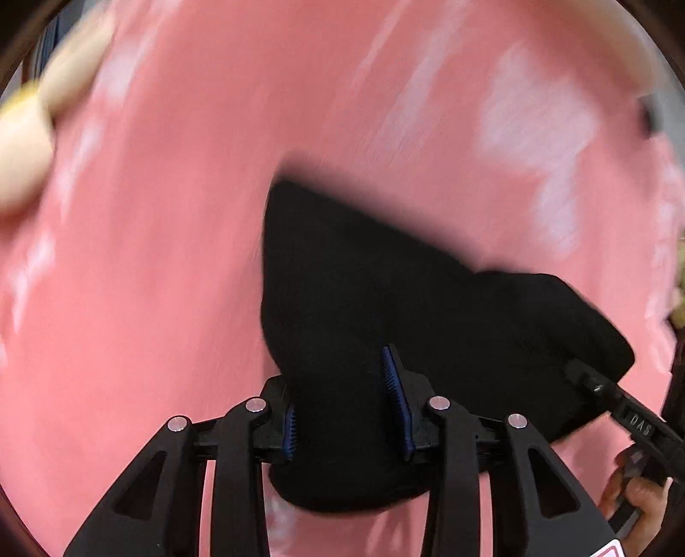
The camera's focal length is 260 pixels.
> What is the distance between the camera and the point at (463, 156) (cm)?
22.2cm, roughly.
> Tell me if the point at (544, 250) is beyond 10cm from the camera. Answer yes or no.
Yes.
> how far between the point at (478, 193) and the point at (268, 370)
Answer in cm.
That's roughly 25.0cm.
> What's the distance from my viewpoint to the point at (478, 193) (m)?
0.231m, roughly.
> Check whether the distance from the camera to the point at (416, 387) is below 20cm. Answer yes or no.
Yes.
